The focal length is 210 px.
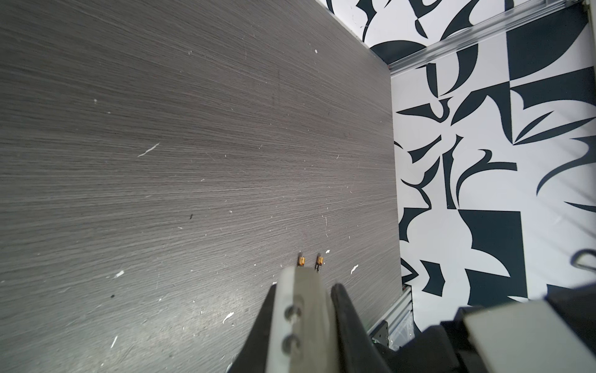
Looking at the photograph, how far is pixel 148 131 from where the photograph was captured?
0.22m

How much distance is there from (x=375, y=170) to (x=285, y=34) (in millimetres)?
392

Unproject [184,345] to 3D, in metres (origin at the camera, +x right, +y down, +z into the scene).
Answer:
(-0.136, 0.176, 0.235)

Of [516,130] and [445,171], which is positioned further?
[445,171]

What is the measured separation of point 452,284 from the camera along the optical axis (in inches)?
25.40

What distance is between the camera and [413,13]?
0.55m

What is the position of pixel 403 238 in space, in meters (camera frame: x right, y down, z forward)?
(0.349, 0.202, 0.744)

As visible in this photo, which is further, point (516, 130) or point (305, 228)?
point (516, 130)

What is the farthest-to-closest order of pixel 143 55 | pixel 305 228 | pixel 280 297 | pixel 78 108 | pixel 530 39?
1. pixel 530 39
2. pixel 305 228
3. pixel 143 55
4. pixel 78 108
5. pixel 280 297

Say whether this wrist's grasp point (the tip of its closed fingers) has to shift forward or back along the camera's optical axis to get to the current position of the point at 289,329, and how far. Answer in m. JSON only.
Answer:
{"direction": "back", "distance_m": 0.034}

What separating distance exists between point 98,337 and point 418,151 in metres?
0.81

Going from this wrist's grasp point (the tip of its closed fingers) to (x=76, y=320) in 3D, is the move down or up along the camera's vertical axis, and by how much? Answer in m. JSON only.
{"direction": "down", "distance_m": 0.064}

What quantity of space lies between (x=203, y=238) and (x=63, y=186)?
0.421 feet

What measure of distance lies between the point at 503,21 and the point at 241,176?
0.78 m

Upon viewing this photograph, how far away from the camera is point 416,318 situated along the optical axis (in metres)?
0.72

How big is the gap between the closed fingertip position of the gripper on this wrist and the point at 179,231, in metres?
0.20

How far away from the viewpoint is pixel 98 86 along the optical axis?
19.7cm

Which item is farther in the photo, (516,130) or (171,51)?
(516,130)

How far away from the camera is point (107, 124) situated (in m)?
0.20

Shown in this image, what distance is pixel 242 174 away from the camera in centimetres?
29.9

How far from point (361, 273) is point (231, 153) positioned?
41.0cm

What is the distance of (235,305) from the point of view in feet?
0.92

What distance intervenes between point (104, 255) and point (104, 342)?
0.239ft

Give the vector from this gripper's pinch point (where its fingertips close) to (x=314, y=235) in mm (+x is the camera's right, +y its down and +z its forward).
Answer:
(18, 52, 305)

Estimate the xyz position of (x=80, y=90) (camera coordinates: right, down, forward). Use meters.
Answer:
(-0.204, -0.073, 0.188)

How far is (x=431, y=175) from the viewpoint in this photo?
2.248 feet

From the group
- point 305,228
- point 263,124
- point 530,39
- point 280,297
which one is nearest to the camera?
point 280,297
